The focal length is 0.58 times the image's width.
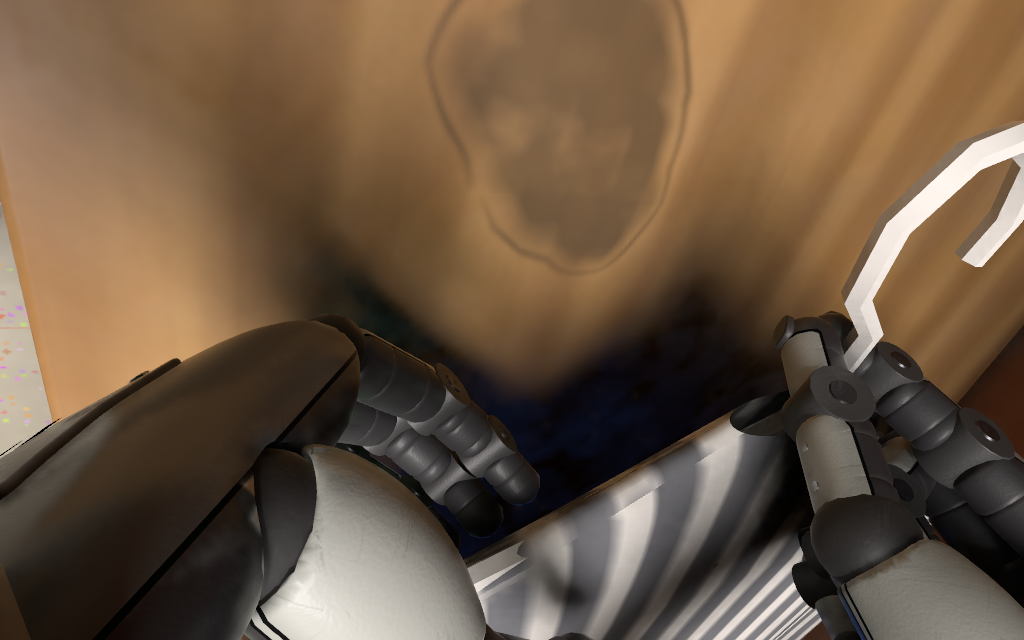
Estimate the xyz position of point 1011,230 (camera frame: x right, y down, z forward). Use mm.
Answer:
(102, -18, 124)

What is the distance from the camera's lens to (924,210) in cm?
10.5

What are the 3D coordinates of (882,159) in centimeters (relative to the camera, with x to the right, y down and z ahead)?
(14.7, -6.4, 23.9)

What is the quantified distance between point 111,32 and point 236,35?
0.080 feet

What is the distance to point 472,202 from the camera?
184 mm

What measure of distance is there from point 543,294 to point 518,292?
0.010 m

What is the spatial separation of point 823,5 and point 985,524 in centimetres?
15.3

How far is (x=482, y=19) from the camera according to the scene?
15.4 centimetres

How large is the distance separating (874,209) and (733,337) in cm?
7.8

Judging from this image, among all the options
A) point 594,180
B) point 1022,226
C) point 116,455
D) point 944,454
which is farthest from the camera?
point 1022,226

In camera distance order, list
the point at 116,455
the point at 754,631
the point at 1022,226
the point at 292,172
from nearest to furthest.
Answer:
1. the point at 116,455
2. the point at 292,172
3. the point at 754,631
4. the point at 1022,226

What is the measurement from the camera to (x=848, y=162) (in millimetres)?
233

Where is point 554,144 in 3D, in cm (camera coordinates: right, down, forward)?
(1.3, -5.3, 18.2)

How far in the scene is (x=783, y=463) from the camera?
0.490ft

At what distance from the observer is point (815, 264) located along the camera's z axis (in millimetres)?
264

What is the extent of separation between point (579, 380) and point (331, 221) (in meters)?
0.125

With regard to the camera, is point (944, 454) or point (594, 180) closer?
point (944, 454)

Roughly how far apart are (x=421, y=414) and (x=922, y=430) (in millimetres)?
112

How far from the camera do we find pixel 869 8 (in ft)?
0.639

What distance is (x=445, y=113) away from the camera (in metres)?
0.164

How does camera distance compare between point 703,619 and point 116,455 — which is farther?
point 703,619

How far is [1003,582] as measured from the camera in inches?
5.17

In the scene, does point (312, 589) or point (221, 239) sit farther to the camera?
point (221, 239)
